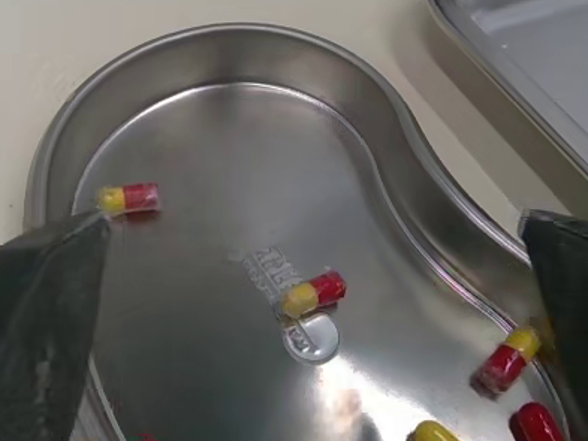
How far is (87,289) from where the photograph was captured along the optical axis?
87 mm

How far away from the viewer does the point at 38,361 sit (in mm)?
69

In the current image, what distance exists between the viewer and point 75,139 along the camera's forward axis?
17.0cm

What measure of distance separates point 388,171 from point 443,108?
0.045 metres

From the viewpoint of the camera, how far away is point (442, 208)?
169 millimetres

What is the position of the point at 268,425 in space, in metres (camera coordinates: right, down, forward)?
(-0.006, 0.049, 0.145)

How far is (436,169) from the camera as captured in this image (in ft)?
0.556

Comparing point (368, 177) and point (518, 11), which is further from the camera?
point (518, 11)

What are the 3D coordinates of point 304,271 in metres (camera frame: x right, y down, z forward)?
(0.003, 0.014, 0.170)

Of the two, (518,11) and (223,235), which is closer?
(223,235)

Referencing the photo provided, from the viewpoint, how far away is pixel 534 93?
0.187 meters

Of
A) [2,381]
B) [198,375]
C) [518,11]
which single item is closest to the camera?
[2,381]

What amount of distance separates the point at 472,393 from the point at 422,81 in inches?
4.51

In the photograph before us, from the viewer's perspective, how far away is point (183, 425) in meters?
0.140

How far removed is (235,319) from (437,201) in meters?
0.065

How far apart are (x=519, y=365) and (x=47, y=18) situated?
0.636 feet

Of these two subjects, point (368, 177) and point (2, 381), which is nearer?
point (2, 381)

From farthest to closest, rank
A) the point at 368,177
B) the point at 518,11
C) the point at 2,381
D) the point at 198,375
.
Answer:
the point at 518,11 > the point at 368,177 > the point at 198,375 > the point at 2,381

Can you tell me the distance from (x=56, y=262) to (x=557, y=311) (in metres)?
0.074

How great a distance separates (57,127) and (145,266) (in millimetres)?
47

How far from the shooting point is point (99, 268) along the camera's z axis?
0.095 metres

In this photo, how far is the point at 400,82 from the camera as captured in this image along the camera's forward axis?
0.708 feet

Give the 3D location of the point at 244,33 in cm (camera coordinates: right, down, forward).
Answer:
(-1.6, -6.0, 18.5)
